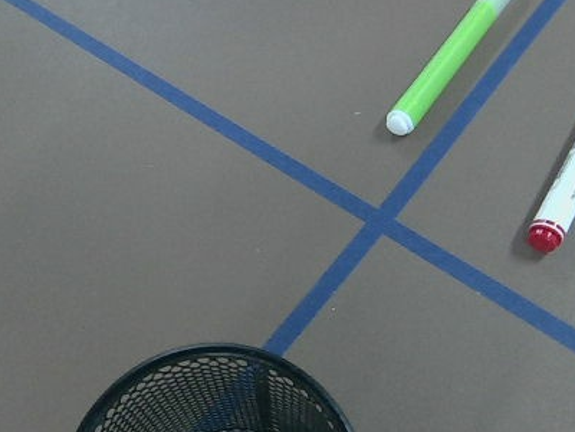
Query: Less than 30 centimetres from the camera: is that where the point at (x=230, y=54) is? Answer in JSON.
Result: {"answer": false}
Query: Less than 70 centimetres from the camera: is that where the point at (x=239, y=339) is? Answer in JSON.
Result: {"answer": true}
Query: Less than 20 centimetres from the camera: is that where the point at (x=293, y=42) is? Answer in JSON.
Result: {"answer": false}
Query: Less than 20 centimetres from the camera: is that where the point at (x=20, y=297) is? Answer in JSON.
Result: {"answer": false}
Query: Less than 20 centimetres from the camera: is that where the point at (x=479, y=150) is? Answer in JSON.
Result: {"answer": false}
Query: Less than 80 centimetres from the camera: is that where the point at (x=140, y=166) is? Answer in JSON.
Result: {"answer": true}
